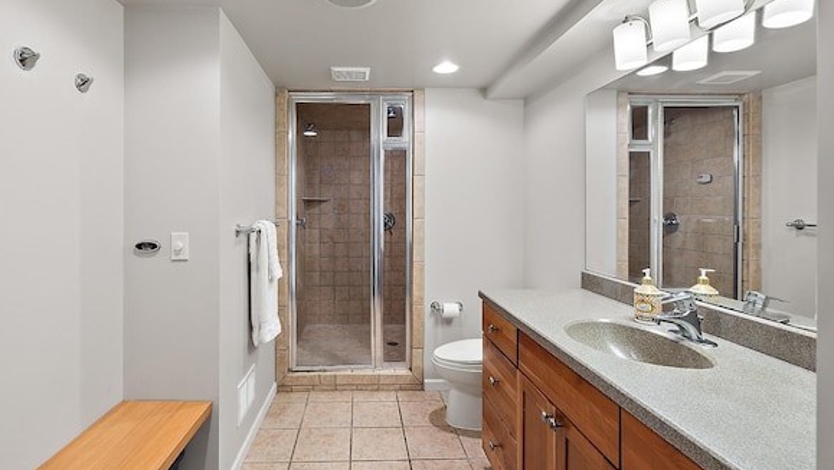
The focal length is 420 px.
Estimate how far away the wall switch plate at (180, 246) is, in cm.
187.2
